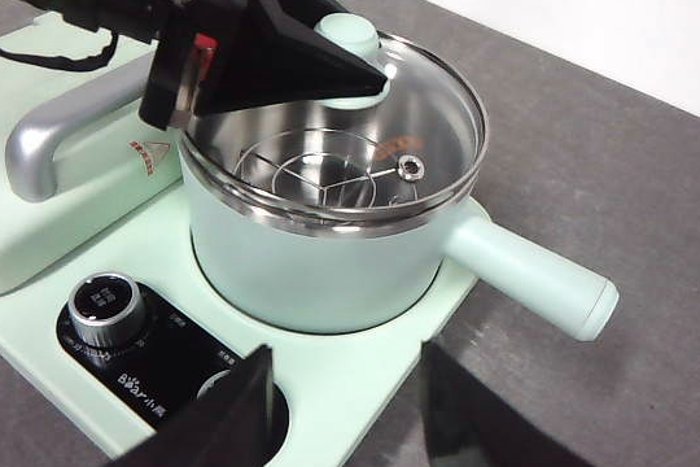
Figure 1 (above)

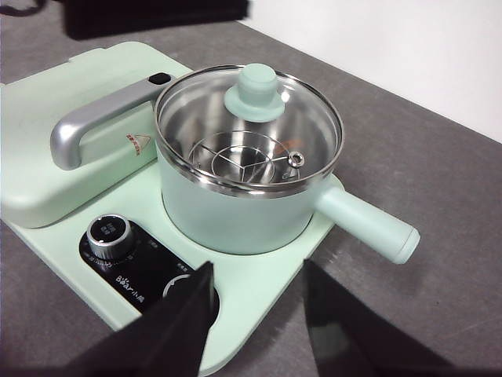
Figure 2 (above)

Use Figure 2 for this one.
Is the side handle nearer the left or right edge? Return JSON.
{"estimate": "left"}
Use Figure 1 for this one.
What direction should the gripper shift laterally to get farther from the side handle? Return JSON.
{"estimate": "right"}
